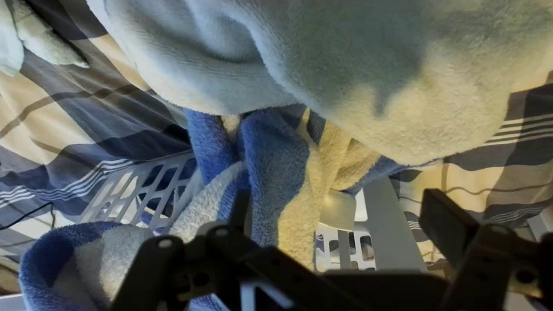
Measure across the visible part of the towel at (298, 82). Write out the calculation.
Actual size ~ 25.0 cm
Opposite edges: (147, 82), (520, 82)
Apparent size = 520 - 147 = 373 px
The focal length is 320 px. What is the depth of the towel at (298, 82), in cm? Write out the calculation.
Distance from the camera = focal length * actual size / apparent size = 320 * 25.0 / 373 = 21.4 cm
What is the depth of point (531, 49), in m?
0.210
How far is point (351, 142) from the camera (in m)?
0.277
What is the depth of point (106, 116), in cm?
41.5
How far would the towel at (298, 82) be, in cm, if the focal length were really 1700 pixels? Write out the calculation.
Distance from the camera = focal length * actual size / apparent size = 1700 * 25.0 / 373 = 113.9 cm
